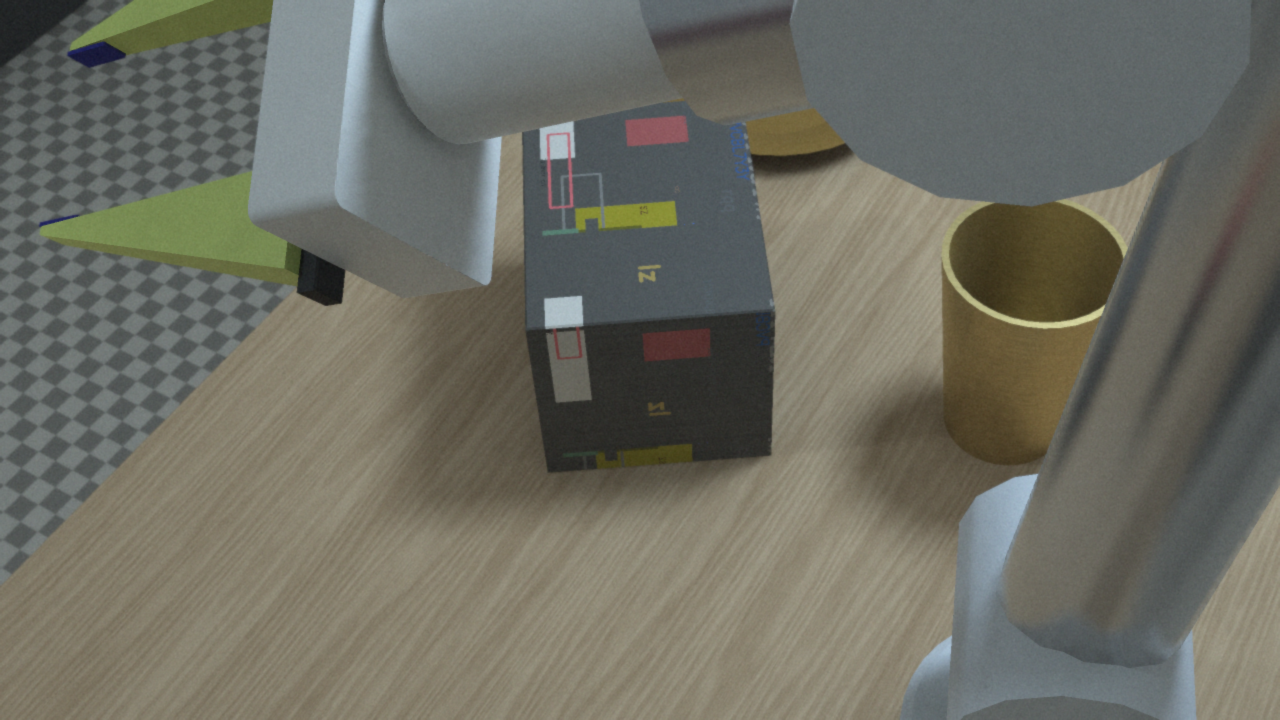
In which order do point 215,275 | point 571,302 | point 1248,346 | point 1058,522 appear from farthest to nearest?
point 215,275 > point 571,302 > point 1058,522 > point 1248,346

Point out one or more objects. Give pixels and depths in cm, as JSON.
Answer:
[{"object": "cup", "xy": [1005, 355], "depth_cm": 63.2}]

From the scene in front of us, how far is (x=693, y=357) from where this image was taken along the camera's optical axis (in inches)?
25.68

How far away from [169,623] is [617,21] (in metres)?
0.439

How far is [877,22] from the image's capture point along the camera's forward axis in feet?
0.903

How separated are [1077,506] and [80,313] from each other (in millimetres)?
1561

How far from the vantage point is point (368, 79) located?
344 mm

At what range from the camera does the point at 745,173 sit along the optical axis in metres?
0.685

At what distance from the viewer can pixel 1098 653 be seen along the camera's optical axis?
47.4 centimetres

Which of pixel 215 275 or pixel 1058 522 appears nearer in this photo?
pixel 1058 522

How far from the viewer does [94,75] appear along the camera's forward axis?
6.801 feet

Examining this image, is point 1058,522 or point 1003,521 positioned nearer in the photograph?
point 1058,522

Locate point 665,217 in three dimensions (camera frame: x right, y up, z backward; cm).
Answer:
(1.1, 6.1, -67.0)

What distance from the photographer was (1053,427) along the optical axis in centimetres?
68.1

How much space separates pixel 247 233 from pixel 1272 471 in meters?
0.266

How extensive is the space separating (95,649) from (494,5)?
43.3cm

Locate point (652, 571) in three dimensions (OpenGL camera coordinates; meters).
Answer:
(0.005, -0.091, -0.672)

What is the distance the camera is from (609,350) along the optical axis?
645 mm
